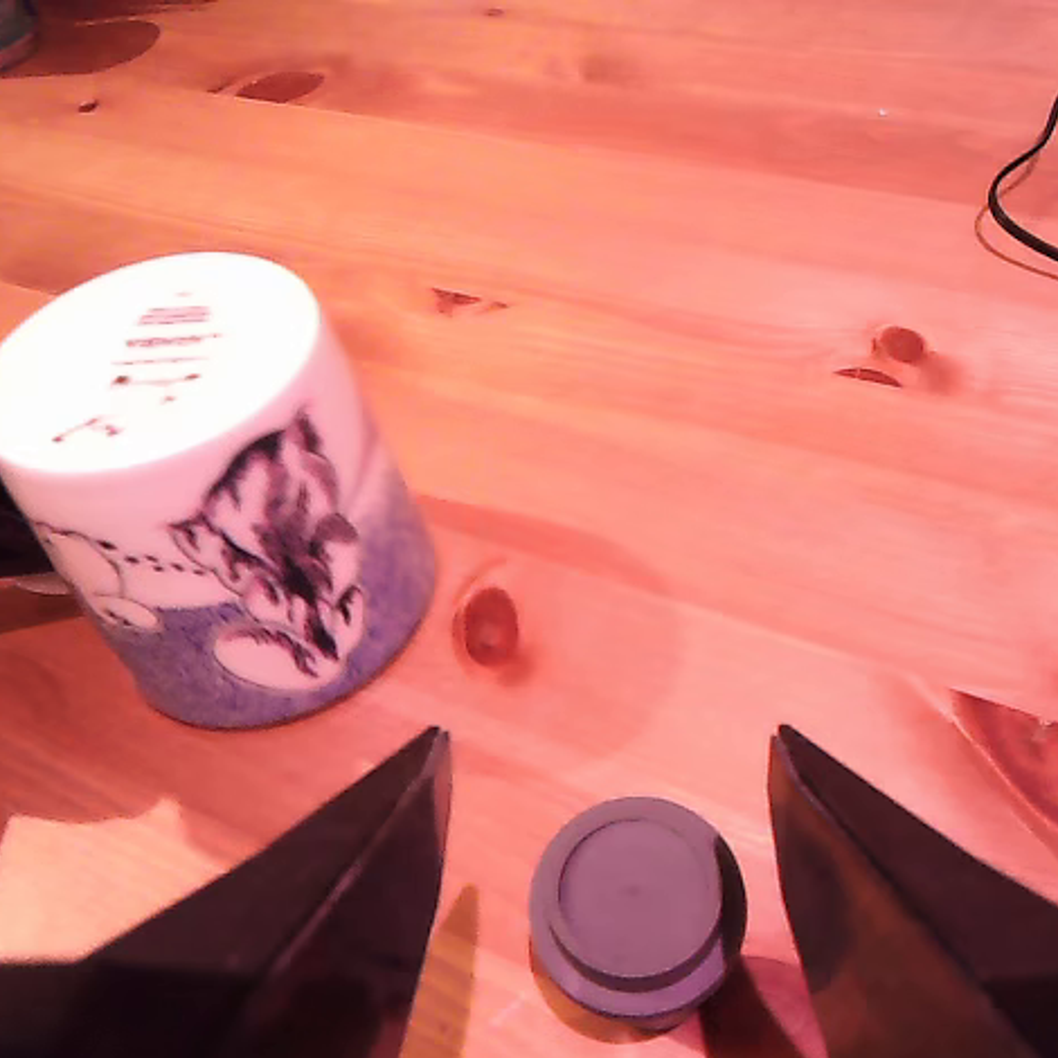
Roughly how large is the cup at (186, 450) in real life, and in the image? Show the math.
Actual size ≈ 11.3 cm
Edges: (43, 306), (391, 658)
Size in the image = sqrt((391 - 43)^2 + (658 - 306)^2) = 495 px
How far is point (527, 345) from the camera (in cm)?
33.6
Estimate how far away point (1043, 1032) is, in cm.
6.8
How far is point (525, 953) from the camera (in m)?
0.210
